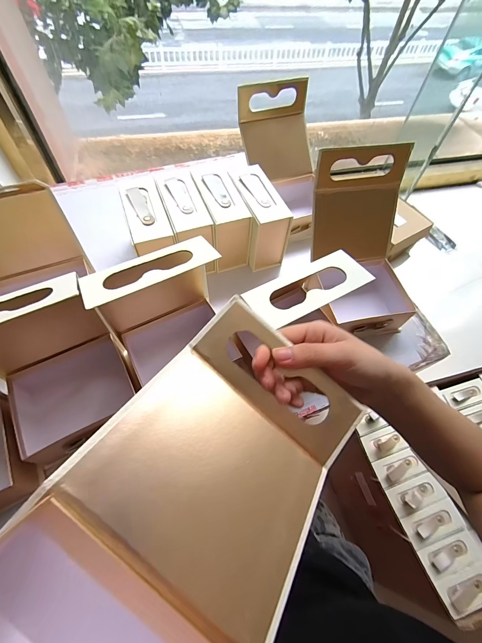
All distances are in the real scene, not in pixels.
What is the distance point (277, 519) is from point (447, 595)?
0.757 meters

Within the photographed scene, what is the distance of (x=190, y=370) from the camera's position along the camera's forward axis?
0.693 feet

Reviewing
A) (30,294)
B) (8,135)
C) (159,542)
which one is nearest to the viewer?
(159,542)

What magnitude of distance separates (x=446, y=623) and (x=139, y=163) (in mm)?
2035

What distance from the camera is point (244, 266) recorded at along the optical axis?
1.756 feet

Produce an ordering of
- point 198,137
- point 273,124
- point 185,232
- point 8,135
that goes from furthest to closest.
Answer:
point 198,137 > point 8,135 > point 273,124 > point 185,232

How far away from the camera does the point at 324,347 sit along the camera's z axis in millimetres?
219

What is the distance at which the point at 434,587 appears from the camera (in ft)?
2.018

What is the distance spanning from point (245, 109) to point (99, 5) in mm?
2275

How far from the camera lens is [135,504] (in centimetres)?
16.1

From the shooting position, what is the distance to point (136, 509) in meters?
0.160

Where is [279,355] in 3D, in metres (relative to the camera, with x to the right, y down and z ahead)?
(0.029, 0.025, 0.219)

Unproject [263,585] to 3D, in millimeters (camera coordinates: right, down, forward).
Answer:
(12, 145, 160)

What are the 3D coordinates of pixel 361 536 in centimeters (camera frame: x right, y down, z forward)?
(36.1, 64.2, 86.7)

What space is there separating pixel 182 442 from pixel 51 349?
1.266 ft

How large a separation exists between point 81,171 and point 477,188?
2677mm

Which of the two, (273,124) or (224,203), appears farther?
(273,124)

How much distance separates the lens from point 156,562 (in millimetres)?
153

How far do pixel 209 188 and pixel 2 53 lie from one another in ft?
3.870

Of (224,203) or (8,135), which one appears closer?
(224,203)

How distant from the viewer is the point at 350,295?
20.61 inches

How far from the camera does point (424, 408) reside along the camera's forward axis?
265 mm
